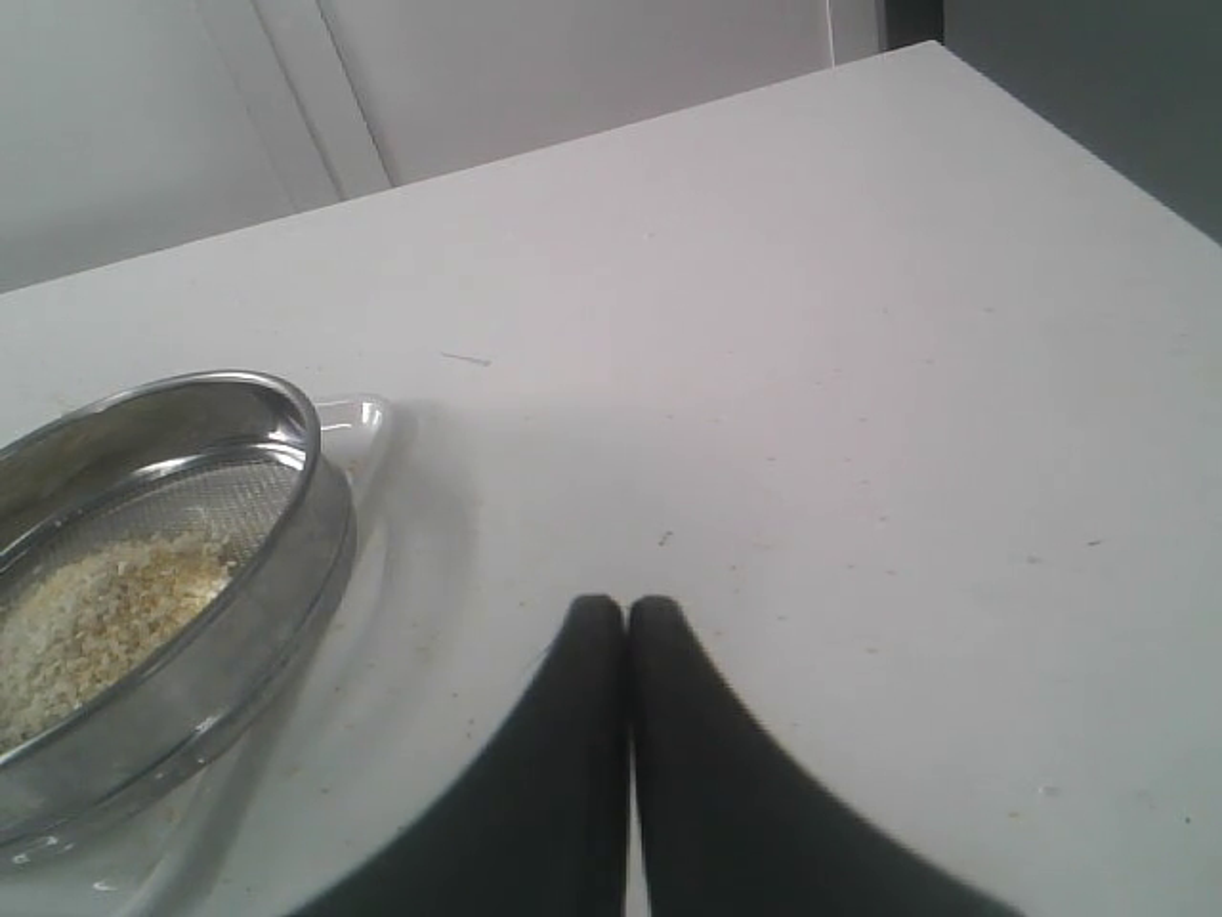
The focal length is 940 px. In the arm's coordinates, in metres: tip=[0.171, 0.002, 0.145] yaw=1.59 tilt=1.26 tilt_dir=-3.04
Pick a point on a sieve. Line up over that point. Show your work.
Sieve: at (289, 554)
Where the gripper would land: below the image
Gap right in the image ~ -0.133 m
Gap up in the image ~ 0.147 m
Image right, in the arm's axes = (cos(yaw), sin(yaw)) = (cos(1.59), sin(1.59)) = (-0.019, 1.000)
Image up, in the arm's axes = (-sin(yaw), cos(yaw)) = (-1.000, -0.019)
Move = gap right * image right + gap up * image up = -0.133 * (-0.019, 1.000) + 0.147 * (-1.000, -0.019) = (-0.144, -0.136) m
Goal = tip + move = (0.171, 0.002) + (-0.144, -0.136) = (0.027, -0.134) m
Distance to move = sqrt((-0.144)**2 + (-0.136)**2) = 0.198 m
Lined up before moving (within 0.02 m)? 0.198 >= 0.02, so no
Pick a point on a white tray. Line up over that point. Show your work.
White tray: at (365, 419)
Where the gripper would land: below the image
Gap right in the image ~ -0.154 m
Gap up in the image ~ 0.282 m
Image right, in the arm's axes = (cos(yaw), sin(yaw)) = (cos(1.59), sin(1.59)) = (-0.019, 1.000)
Image up, in the arm's axes = (-sin(yaw), cos(yaw)) = (-1.000, -0.019)
Move = gap right * image right + gap up * image up = -0.154 * (-0.019, 1.000) + 0.282 * (-1.000, -0.019) = (-0.279, -0.159) m
Goal = tip + move = (0.171, 0.002) + (-0.279, -0.159) = (-0.108, -0.157) m
Distance to move = sqrt((-0.279)**2 + (-0.159)**2) = 0.321 m
Lined up before moving (within 0.02 m)? 0.321 >= 0.02, so no
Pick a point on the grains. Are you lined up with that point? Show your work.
Grains: at (96, 612)
Where the gripper would land: below the image
Gap right in the image ~ -0.222 m
Gap up in the image ~ 0.157 m
Image right, in the arm's axes = (cos(yaw), sin(yaw)) = (cos(1.59), sin(1.59)) = (-0.019, 1.000)
Image up, in the arm's axes = (-sin(yaw), cos(yaw)) = (-1.000, -0.019)
Move = gap right * image right + gap up * image up = -0.222 * (-0.019, 1.000) + 0.157 * (-1.000, -0.019) = (-0.153, -0.225) m
Goal = tip + move = (0.171, 0.002) + (-0.153, -0.225) = (0.018, -0.223) m
Distance to move = sqrt((-0.153)**2 + (-0.225)**2) = 0.272 m
Lined up (within 0.02 m)? 0.272 >= 0.02, so no
